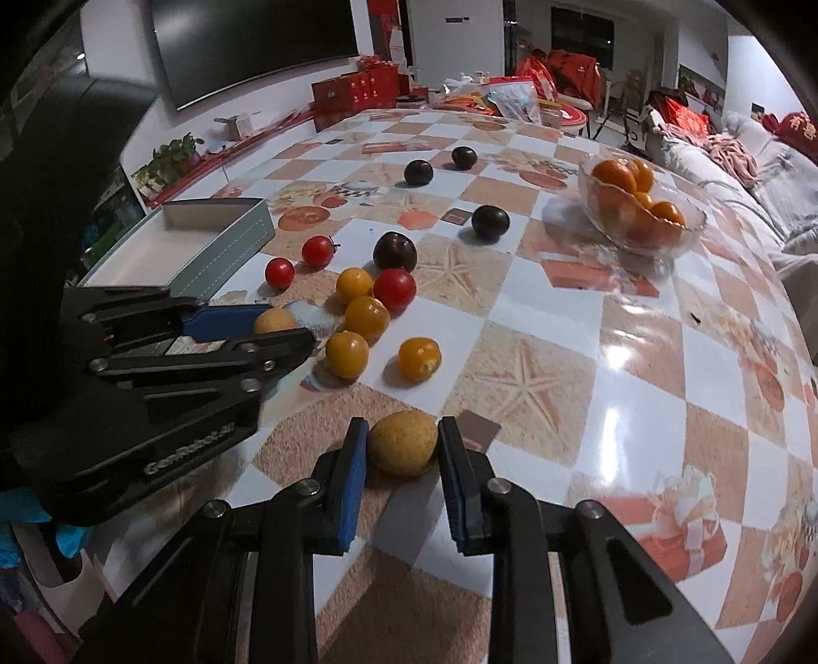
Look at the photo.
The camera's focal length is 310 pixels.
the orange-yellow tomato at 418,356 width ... 0.020 m
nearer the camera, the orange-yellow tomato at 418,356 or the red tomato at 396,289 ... The orange-yellow tomato
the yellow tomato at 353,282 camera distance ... 0.168 m
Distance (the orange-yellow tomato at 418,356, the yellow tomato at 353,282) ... 0.060 m
